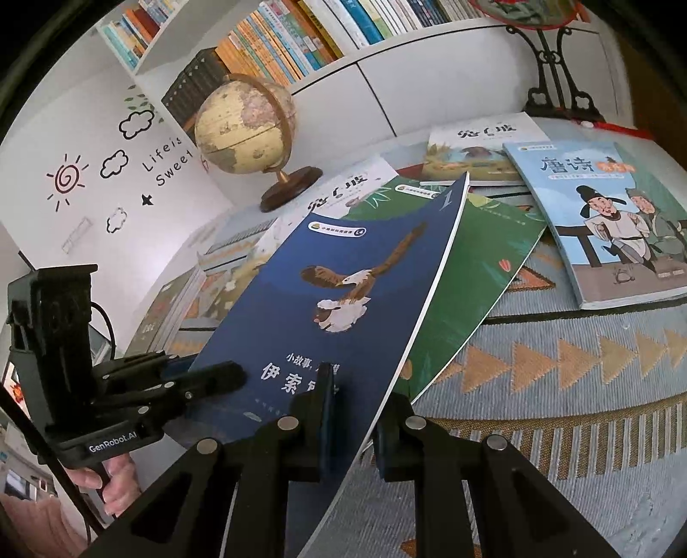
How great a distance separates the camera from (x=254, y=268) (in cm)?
32.0

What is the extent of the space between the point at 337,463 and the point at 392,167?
346mm

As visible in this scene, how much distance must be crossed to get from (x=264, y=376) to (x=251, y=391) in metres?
0.013

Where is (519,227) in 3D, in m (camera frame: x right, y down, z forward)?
(0.123, -0.055, 0.154)

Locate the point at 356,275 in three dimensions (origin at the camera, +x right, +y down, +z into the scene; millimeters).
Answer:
(7, -20, 182)

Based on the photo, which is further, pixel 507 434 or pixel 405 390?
pixel 405 390

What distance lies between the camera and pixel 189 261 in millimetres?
586

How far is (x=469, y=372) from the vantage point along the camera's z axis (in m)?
0.127

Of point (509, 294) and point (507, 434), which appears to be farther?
point (509, 294)

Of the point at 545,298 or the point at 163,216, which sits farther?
the point at 163,216

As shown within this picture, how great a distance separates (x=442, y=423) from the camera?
11.7 cm

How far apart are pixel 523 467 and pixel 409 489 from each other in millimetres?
70

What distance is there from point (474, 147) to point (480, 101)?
0.623 ft

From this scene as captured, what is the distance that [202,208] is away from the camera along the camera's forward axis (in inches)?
66.63

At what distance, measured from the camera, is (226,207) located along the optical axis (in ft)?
6.173

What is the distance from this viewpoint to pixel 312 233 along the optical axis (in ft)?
0.758

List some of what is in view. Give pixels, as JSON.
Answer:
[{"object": "light-blue book", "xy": [601, 214]}]

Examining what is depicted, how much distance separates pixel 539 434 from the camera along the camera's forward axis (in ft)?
0.289
